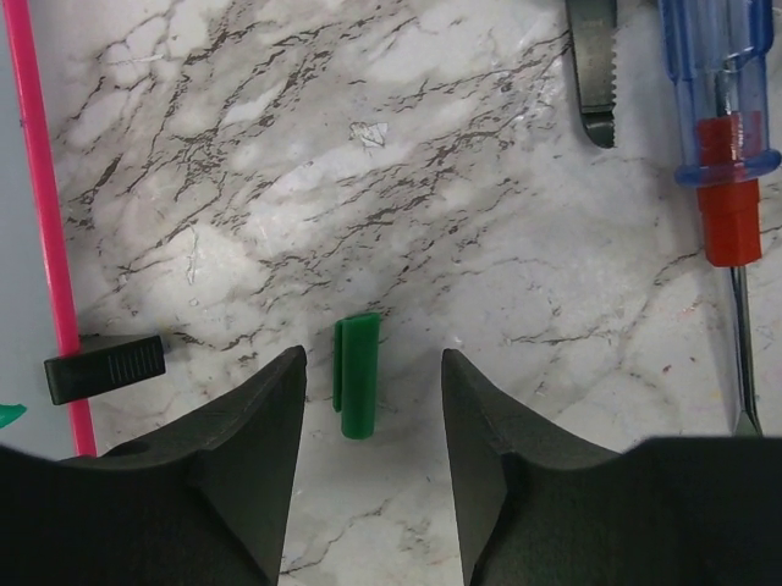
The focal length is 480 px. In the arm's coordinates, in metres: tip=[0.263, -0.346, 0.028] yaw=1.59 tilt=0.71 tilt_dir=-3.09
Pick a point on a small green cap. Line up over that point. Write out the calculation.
Small green cap: pixel (358, 375)
Spot straight below the gripper: (373, 357)
Offset right in the image ≈ -0.004 m
Offset up in the image ≈ -0.006 m
Image right, in the arm's axes = (cos(yaw), sin(yaw)) = (cos(1.59), sin(1.59)) = (-0.019, 1.000)
Image up, in the arm's axes = (-sin(yaw), cos(yaw)) = (-1.000, -0.019)
Move = offset right · image right + offset up · image up = -0.004 · (-0.019, 1.000) + (-0.006) · (-1.000, -0.019) = (0.006, -0.004) m
Target = tip + move = (0.263, -0.346) + (0.006, -0.004) = (0.269, -0.350) m
Distance to move = √(0.006² + (-0.004)²) = 0.007 m
Lined up before the move (within 0.02 m)? 0.007 < 0.02, so yes
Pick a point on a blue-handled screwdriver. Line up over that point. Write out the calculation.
Blue-handled screwdriver: pixel (721, 111)
Spot straight below the gripper: (373, 357)
Offset right in the image ≈ 0.090 m
Offset up in the image ≈ 0.069 m
Image right, in the arm's axes = (cos(yaw), sin(yaw)) = (cos(1.59), sin(1.59)) = (-0.019, 1.000)
Image up, in the arm's axes = (-sin(yaw), cos(yaw)) = (-1.000, -0.019)
Move = offset right · image right + offset up · image up = 0.090 · (-0.019, 1.000) + 0.069 · (-1.000, -0.019) = (-0.071, 0.089) m
Target = tip + move = (0.263, -0.346) + (-0.071, 0.089) = (0.192, -0.257) m
Distance to move = √((-0.071)² + 0.089²) = 0.114 m
Lined up before the move (within 0.02 m)? 0.114 ≥ 0.02, so no
